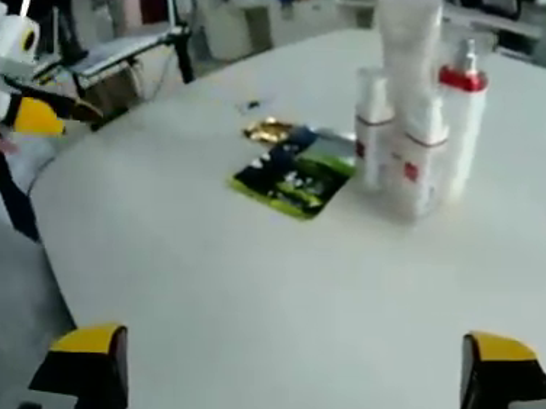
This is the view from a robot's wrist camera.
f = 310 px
The range from the camera to the red-capped pump bottle at pixel (462,113) is 20 centimeters.
Comparing the bottles at pixel (418,121) with the spot at (481,138), the nearer to the camera is the bottles at pixel (418,121).
The estimated depth of the tall white tube at pixel (408,34) from the camera is 20 centimeters.
Going straight from the tall white tube at pixel (408,34) to the bottles at pixel (418,121) covers 8 centimeters.
